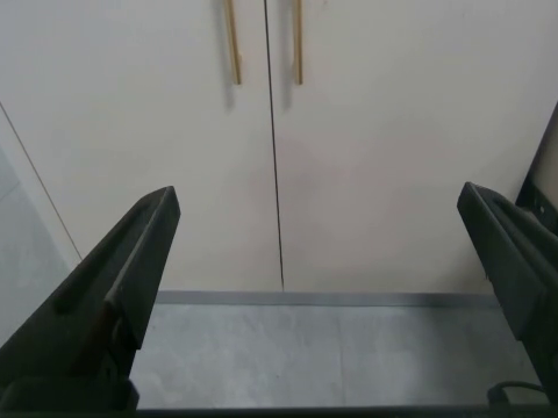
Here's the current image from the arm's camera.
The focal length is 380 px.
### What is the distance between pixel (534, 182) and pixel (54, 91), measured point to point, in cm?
~76.0 cm.

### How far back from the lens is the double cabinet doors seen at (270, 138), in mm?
~584 mm.

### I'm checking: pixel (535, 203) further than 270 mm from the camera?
Yep.

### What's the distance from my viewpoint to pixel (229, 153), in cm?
~60.5 cm.

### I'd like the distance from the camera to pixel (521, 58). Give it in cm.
~48.4 cm.

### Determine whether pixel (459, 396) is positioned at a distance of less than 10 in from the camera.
Nope.

